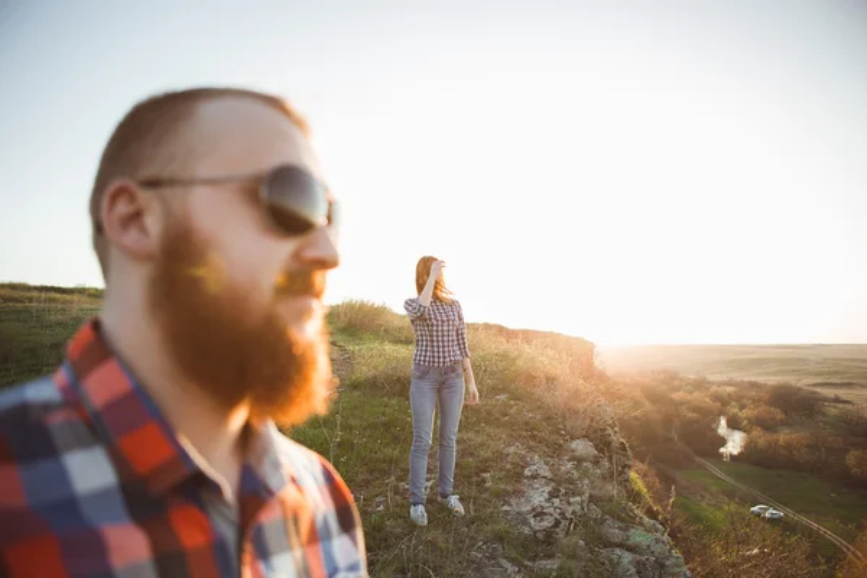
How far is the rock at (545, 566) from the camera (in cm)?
433.2
